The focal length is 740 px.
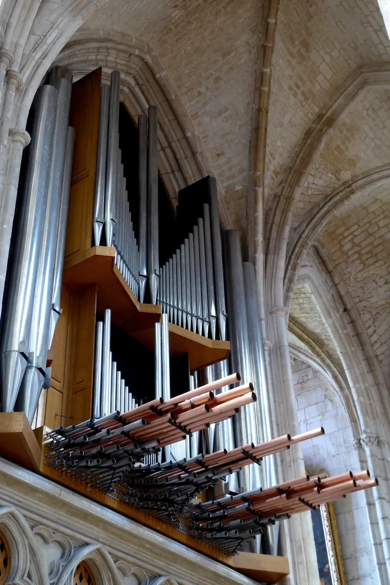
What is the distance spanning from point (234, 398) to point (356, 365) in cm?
810

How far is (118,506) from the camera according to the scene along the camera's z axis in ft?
18.9

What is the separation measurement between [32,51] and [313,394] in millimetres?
9488

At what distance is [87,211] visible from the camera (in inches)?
278

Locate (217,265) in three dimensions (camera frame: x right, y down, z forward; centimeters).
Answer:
(27, -32, 880)

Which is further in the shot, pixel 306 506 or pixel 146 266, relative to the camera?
pixel 146 266

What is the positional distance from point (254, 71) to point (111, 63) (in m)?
2.08

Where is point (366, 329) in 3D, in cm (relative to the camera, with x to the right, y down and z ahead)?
(313, 67, 1347)

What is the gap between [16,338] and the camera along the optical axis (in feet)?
17.3

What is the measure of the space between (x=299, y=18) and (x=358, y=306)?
17.6 ft

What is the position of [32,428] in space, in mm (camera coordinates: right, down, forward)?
(-1183, 985, 5375)

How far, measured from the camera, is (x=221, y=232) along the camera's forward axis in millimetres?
10289

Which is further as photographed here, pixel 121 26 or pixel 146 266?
pixel 121 26

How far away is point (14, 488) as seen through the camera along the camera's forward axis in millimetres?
4988

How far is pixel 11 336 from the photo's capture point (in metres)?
5.27

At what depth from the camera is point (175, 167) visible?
1054 centimetres

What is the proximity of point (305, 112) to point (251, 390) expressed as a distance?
6786 mm

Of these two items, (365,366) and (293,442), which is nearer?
(293,442)

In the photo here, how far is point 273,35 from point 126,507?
277 inches

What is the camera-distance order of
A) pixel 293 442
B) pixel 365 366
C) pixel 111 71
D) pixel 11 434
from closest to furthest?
pixel 11 434 → pixel 293 442 → pixel 111 71 → pixel 365 366

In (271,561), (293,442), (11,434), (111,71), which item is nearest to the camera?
(11,434)

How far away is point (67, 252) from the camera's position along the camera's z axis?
6852mm

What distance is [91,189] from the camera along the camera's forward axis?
7.29 metres
